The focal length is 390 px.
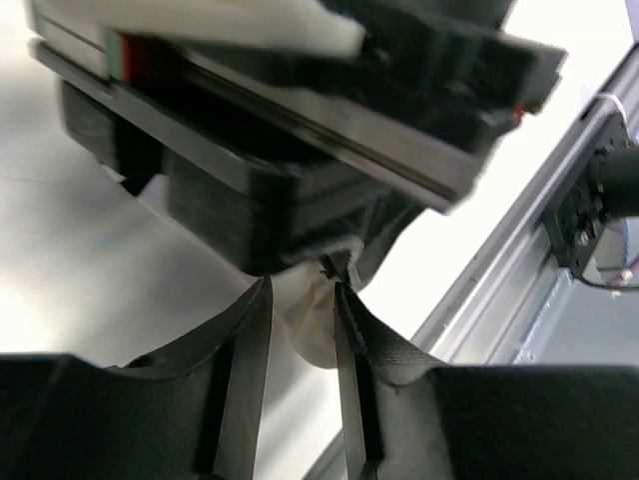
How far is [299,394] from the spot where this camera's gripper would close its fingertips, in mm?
52

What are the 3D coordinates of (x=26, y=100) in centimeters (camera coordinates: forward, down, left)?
(11.6, -4.3, 8.8)

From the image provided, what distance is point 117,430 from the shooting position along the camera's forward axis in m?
0.042

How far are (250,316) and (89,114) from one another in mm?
61

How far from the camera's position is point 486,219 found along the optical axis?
0.262 m

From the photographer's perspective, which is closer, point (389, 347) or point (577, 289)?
point (389, 347)

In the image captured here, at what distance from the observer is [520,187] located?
11.50 inches

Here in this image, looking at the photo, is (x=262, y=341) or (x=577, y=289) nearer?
(x=262, y=341)

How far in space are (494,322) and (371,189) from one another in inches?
9.40

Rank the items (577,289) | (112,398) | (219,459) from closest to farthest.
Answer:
1. (112,398)
2. (219,459)
3. (577,289)

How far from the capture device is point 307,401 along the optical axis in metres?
0.171

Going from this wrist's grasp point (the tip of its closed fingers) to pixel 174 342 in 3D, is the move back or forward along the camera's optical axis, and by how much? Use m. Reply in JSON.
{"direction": "back", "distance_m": 0.062}

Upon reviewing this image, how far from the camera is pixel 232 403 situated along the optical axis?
7.9 centimetres

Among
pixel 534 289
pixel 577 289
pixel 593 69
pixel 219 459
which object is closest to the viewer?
pixel 219 459

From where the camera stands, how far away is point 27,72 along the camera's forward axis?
11.7 centimetres

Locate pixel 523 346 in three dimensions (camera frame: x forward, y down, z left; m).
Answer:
(0.274, 0.073, -0.146)

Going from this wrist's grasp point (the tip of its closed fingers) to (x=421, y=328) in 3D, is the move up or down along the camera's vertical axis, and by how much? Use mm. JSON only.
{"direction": "down", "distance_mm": 30}

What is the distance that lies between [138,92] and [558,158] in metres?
0.365

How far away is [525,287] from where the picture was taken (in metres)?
0.285

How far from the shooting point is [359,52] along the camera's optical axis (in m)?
0.042

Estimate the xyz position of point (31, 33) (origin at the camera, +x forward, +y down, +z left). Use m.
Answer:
(0.118, -0.063, 0.087)

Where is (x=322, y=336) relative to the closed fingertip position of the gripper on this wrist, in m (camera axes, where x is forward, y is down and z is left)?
(0.007, 0.020, -0.008)

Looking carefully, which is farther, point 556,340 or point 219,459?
point 556,340

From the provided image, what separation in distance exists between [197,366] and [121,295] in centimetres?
7.4

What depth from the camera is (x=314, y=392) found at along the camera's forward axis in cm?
17.3

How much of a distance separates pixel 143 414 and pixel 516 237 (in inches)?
11.35

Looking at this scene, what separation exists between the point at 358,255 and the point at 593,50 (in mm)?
429
